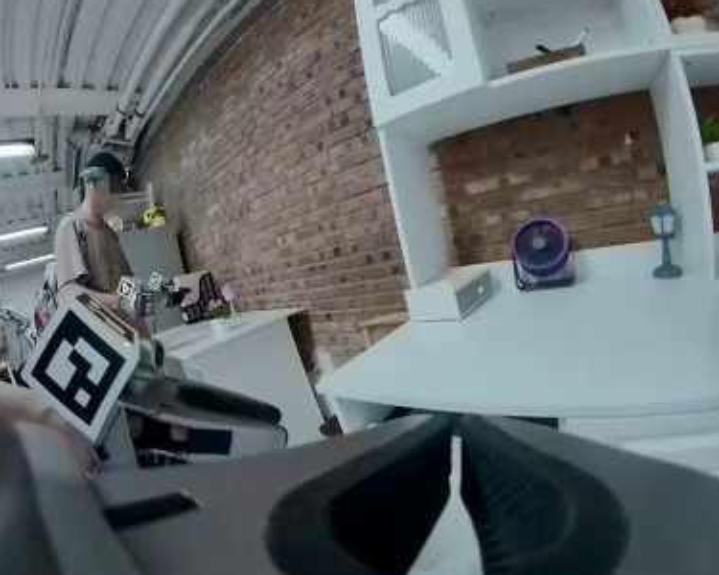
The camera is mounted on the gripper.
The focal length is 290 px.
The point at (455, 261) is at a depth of 968 millimetres.
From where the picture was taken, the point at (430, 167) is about 935 millimetres away.
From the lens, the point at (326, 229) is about 1319 millimetres away.
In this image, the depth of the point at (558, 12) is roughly 477 millimetres.
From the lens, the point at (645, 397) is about 196 millimetres away.
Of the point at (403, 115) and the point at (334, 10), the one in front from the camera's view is the point at (403, 115).
